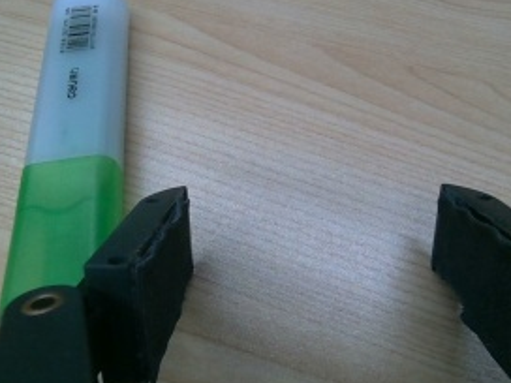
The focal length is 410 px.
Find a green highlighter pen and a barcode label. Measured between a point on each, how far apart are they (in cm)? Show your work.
Green highlighter pen: at (68, 211), depth ≈ 9.7 cm
Barcode label: at (83, 14), depth ≈ 13.5 cm
Offset in the image plane ≈ 6.5 cm
Depth offset = 13.5 − 9.7 = 3.8 cm
Total distance = √(offset in the image plane² + depth offset²) = √(6.5² + 3.8²) = 7.5 cm
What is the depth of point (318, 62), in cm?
14.5
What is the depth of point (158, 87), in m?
0.140
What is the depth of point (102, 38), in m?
0.130
